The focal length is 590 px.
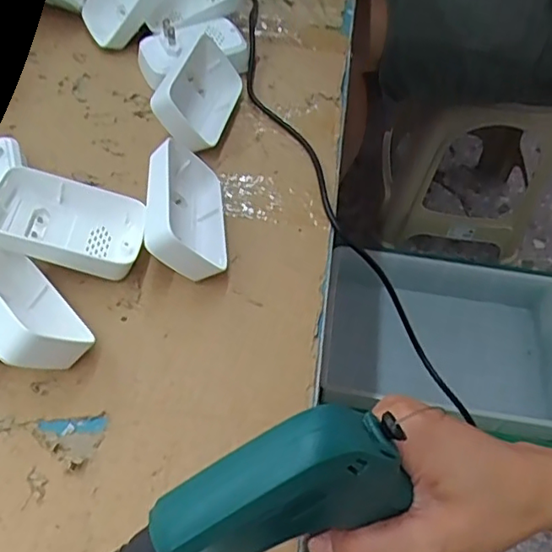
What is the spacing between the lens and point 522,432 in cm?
106.5

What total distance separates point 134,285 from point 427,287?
96.2 centimetres

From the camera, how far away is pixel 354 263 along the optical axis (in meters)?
1.220

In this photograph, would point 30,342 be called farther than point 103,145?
No

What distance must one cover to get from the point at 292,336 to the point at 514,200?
1.283 metres

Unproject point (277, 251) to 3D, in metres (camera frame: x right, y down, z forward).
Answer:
(0.001, -0.017, 0.422)

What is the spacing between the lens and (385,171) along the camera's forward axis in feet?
4.087

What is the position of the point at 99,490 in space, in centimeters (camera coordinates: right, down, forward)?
(-9.6, 11.7, 32.0)

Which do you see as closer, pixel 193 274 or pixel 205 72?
pixel 193 274

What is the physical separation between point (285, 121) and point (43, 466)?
1.056ft

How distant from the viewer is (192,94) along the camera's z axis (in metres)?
0.493

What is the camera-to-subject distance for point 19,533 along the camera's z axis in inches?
12.06

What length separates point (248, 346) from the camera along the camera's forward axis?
0.377 metres

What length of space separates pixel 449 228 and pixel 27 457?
1092mm

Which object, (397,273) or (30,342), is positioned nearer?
(30,342)

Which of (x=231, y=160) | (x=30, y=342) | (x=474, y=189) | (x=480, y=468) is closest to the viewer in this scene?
(x=480, y=468)

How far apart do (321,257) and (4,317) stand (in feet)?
0.684

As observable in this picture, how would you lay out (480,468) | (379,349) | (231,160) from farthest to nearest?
(379,349) → (231,160) → (480,468)

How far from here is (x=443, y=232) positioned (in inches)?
50.83

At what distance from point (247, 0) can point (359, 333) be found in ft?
2.564

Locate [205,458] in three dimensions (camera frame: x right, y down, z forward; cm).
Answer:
(-4.0, 10.3, 33.1)

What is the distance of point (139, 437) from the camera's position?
1.115 feet

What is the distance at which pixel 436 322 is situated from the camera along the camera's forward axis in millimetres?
1271
